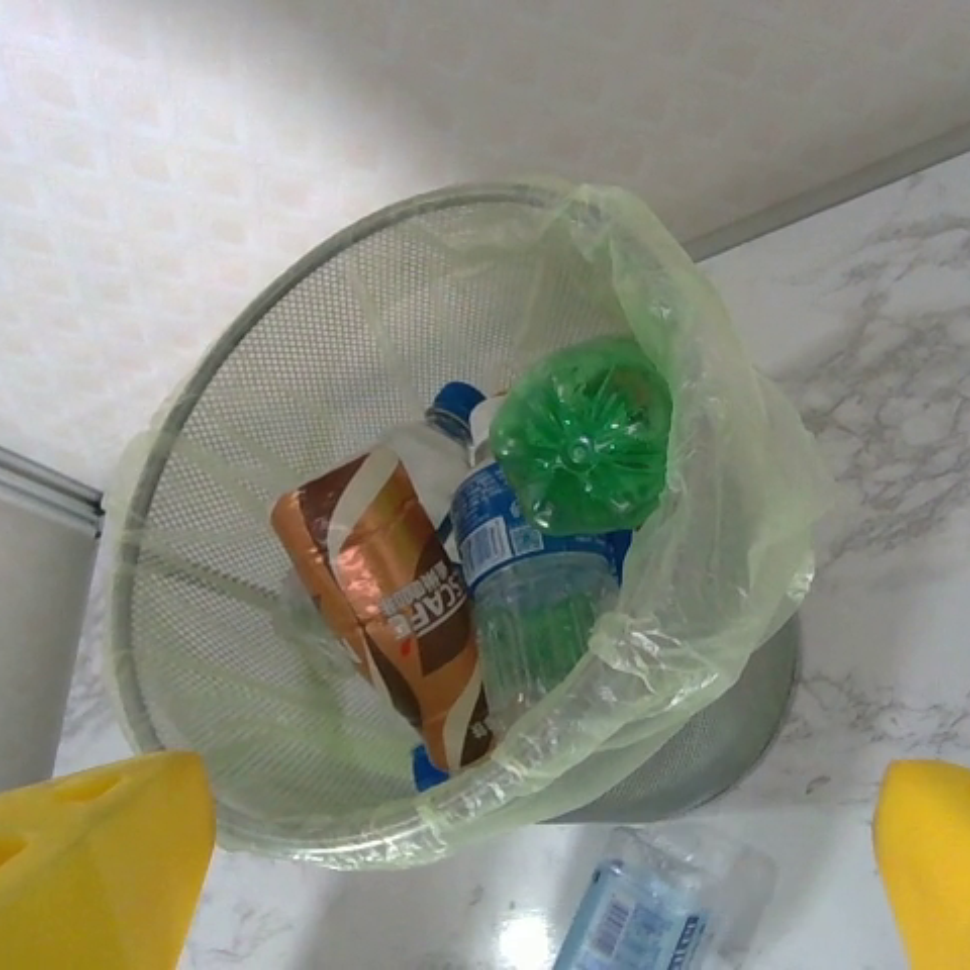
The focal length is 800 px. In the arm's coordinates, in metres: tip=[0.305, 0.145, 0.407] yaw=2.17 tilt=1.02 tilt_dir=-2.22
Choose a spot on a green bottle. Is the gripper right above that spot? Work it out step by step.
Green bottle: at (585, 433)
Going straight down, the gripper lands at: (916, 903)
Error right in the image ≈ -0.038 m
Error up in the image ≈ 0.120 m
Image right, in the arm's axes = (cos(yaw), sin(yaw)) = (cos(2.17), sin(2.17)) = (-0.564, 0.826)
Image up, in the arm's axes = (-sin(yaw), cos(yaw)) = (-0.826, -0.564)
Move = error right × image right + error up × image up = -0.038 × (-0.564, 0.826) + 0.120 × (-0.826, -0.564) = (-0.078, -0.099) m
New position = tip + move = (0.305, 0.145) + (-0.078, -0.099) = (0.227, 0.046) m
Distance to move = √((-0.078)² + (-0.099)²) = 0.126 m
Lined up (within 0.02 m)? 0.126 ≥ 0.02, so no
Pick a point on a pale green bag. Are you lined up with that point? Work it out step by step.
Pale green bag: at (742, 488)
Going straight down, the gripper lands at: (916, 903)
Error right in the image ≈ 0.005 m, after correcting for the viewing angle (in raw pixels, the point is left of the landing spot)
Error up in the image ≈ 0.094 m
Image right, in the arm's axes = (cos(yaw), sin(yaw)) = (cos(2.17), sin(2.17)) = (-0.564, 0.826)
Image up, in the arm's axes = (-sin(yaw), cos(yaw)) = (-0.826, -0.564)
Move = error right × image right + error up × image up = 0.005 × (-0.564, 0.826) + 0.094 × (-0.826, -0.564) = (-0.080, -0.049) m
New position = tip + move = (0.305, 0.145) + (-0.080, -0.049) = (0.225, 0.096) m
Distance to move = √((-0.080)² + (-0.049)²) = 0.094 m
Lined up (within 0.02 m)? 0.094 ≥ 0.02, so no
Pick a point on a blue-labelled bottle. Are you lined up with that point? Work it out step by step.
Blue-labelled bottle: at (530, 587)
Going straight down, the gripper lands at: (916, 903)
Error right in the image ≈ -0.095 m
Error up in the image ≈ 0.106 m
Image right, in the arm's axes = (cos(yaw), sin(yaw)) = (cos(2.17), sin(2.17)) = (-0.564, 0.826)
Image up, in the arm's axes = (-sin(yaw), cos(yaw)) = (-0.826, -0.564)
Move = error right × image right + error up × image up = -0.095 × (-0.564, 0.826) + 0.106 × (-0.826, -0.564) = (-0.034, -0.138) m
New position = tip + move = (0.305, 0.145) + (-0.034, -0.138) = (0.271, 0.007) m
Distance to move = √((-0.034)² + (-0.138)²) = 0.142 m
Lined up (within 0.02 m)? 0.142 ≥ 0.02, so no
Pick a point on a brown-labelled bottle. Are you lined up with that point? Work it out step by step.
Brown-labelled bottle: at (380, 587)
Going straight down, the gripper lands at: (916, 903)
Error right in the image ≈ -0.147 m
Error up in the image ≈ 0.106 m
Image right, in the arm's axes = (cos(yaw), sin(yaw)) = (cos(2.17), sin(2.17)) = (-0.564, 0.826)
Image up, in the arm's axes = (-sin(yaw), cos(yaw)) = (-0.826, -0.564)
Move = error right × image right + error up × image up = -0.147 × (-0.564, 0.826) + 0.106 × (-0.826, -0.564) = (-0.005, -0.181) m
New position = tip + move = (0.305, 0.145) + (-0.005, -0.181) = (0.300, -0.036) m
Distance to move = √((-0.005)² + (-0.181)²) = 0.181 m
Lined up (within 0.02 m)? 0.181 ≥ 0.02, so no
